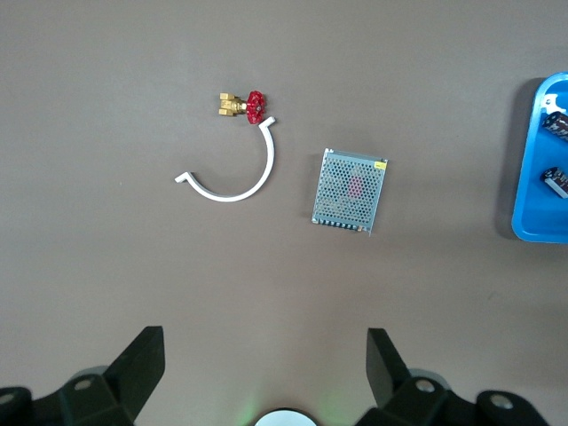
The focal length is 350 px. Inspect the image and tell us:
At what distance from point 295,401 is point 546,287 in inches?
20.52

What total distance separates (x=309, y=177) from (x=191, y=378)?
0.48 metres

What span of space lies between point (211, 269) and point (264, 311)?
0.423ft

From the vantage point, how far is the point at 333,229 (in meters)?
0.61

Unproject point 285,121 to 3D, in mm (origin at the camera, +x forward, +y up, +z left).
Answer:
(579, 161, 3)

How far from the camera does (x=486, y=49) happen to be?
533 mm

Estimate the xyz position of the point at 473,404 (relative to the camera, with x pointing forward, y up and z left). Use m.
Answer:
(0.103, -0.057, -0.056)

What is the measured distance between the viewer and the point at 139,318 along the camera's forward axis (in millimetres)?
679

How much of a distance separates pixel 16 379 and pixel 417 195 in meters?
0.90

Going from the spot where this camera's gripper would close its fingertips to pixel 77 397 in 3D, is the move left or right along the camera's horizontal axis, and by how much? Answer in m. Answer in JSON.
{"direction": "left", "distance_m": 0.050}

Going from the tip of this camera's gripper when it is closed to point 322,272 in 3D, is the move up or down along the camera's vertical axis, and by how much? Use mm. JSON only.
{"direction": "down", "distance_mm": 41}

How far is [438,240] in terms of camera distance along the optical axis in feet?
1.99

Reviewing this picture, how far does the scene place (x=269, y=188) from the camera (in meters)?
0.60

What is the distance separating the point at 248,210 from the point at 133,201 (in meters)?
0.21

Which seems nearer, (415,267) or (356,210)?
(356,210)

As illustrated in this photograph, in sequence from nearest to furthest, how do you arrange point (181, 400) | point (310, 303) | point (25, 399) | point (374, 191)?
1. point (25, 399)
2. point (374, 191)
3. point (310, 303)
4. point (181, 400)

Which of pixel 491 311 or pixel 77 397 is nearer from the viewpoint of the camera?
pixel 77 397

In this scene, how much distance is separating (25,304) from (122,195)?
0.32 metres

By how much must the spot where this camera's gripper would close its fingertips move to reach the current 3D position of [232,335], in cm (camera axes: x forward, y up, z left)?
(51.0, -17.2, 9.7)

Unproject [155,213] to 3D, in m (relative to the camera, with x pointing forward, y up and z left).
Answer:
(0.629, 0.006, 0.240)

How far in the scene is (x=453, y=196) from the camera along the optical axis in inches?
23.11

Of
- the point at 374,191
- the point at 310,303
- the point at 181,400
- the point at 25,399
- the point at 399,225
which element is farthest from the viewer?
the point at 181,400

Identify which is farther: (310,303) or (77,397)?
(310,303)

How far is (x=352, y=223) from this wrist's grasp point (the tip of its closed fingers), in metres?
0.44

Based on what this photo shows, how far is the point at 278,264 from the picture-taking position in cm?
63.5

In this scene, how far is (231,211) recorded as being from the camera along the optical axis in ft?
2.03

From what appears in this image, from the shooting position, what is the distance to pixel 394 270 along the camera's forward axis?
623mm
